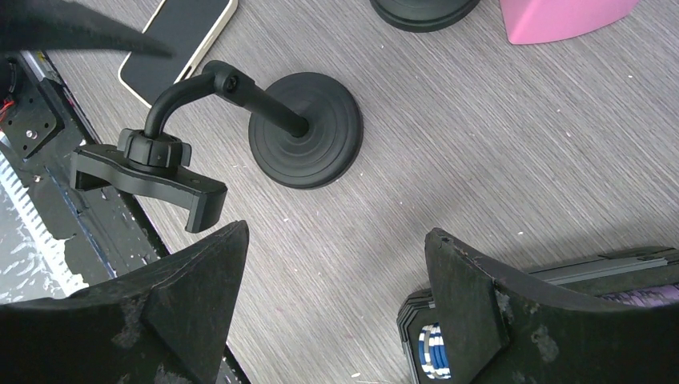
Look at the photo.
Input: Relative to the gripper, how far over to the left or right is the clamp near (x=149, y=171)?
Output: 9.2 centimetres left
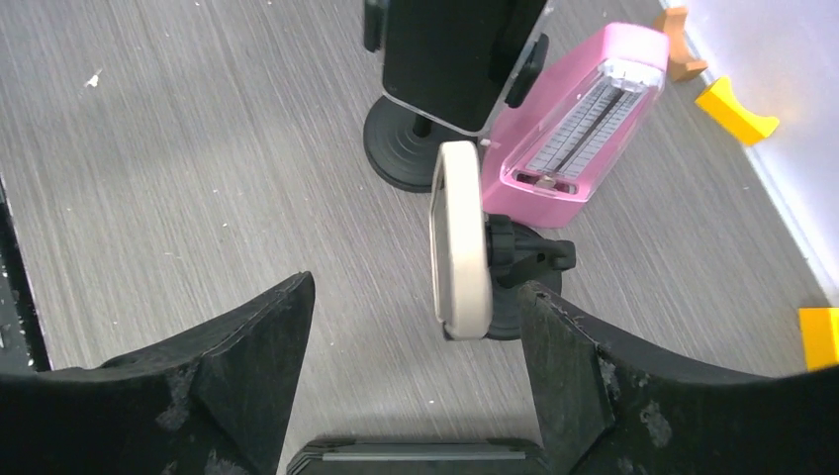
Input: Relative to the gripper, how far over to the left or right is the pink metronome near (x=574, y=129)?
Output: 10.5 centimetres right
